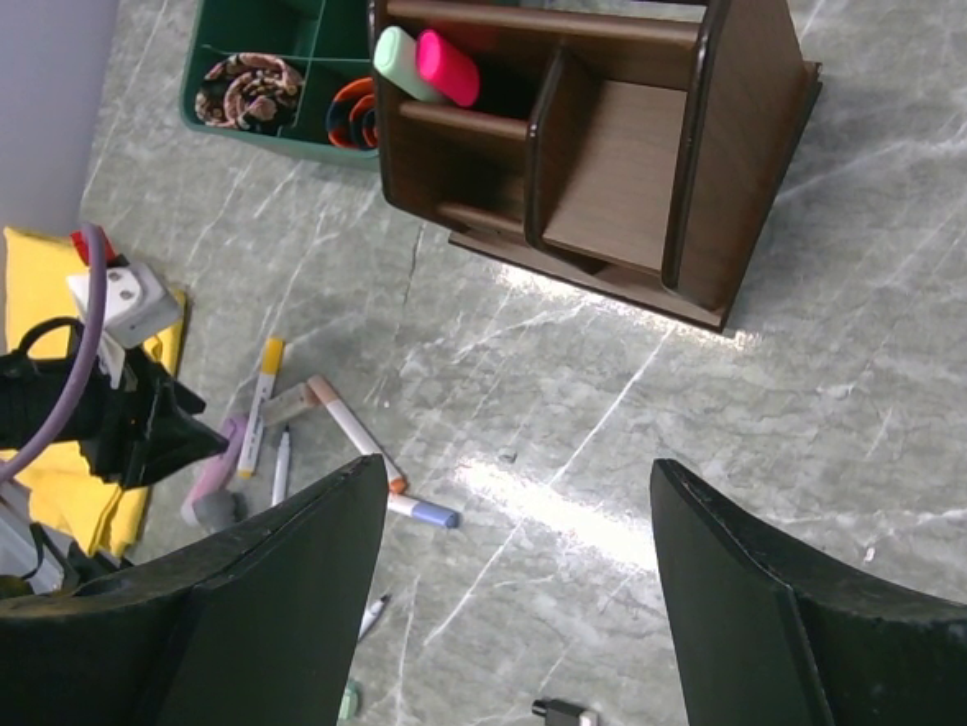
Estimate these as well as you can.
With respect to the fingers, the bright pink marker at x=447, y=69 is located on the left.
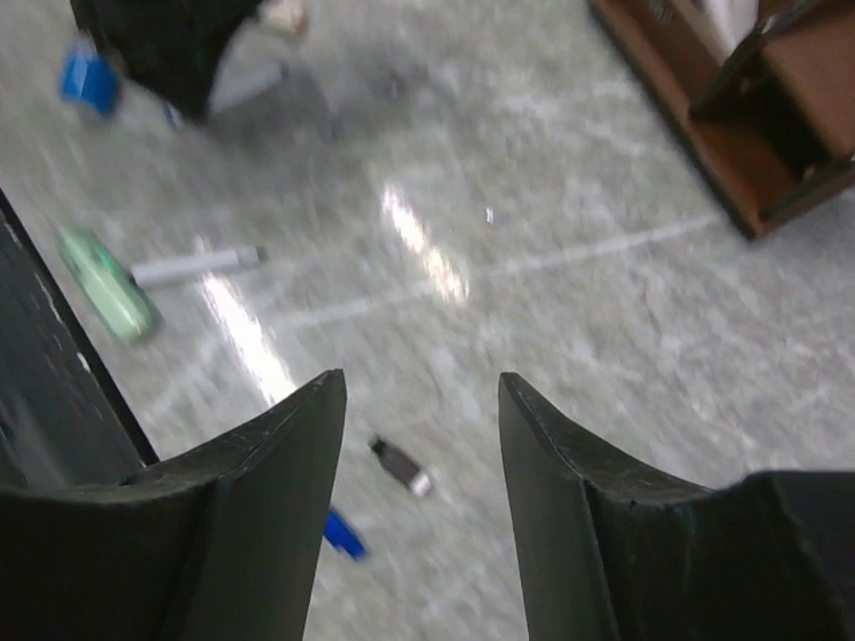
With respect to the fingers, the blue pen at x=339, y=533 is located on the left.
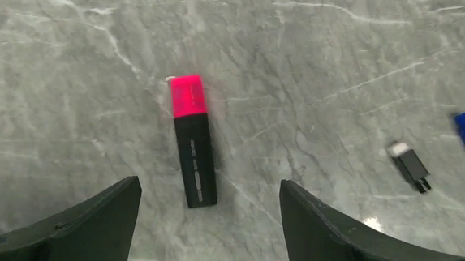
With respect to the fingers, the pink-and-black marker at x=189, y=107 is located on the left.
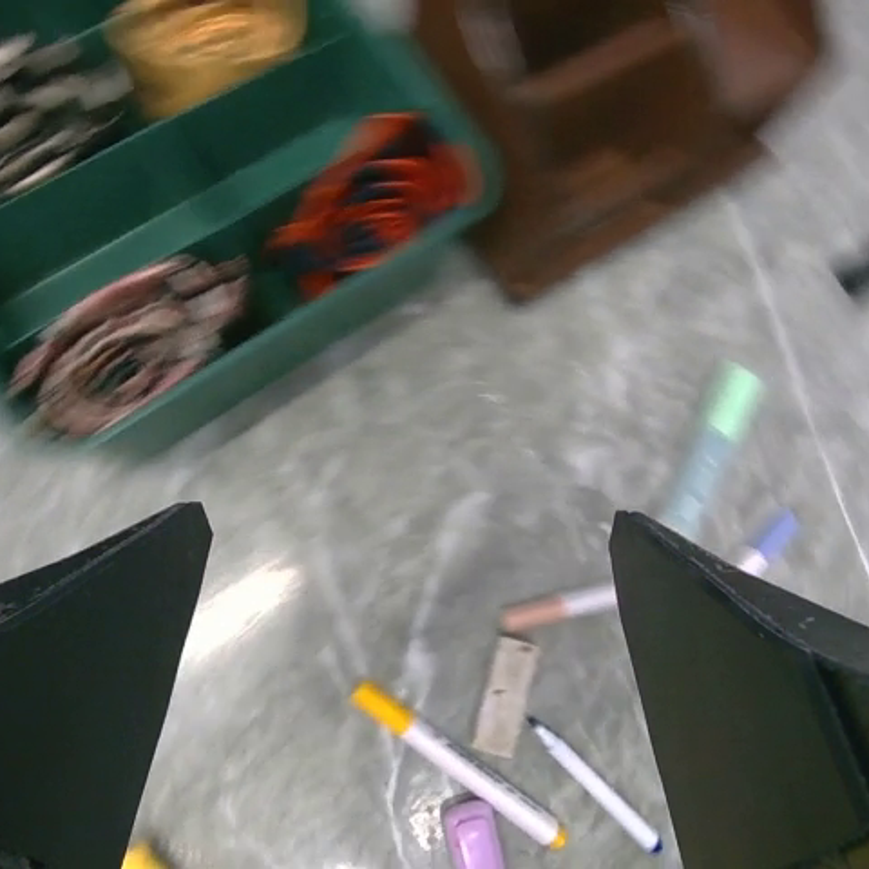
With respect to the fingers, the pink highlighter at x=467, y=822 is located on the right.
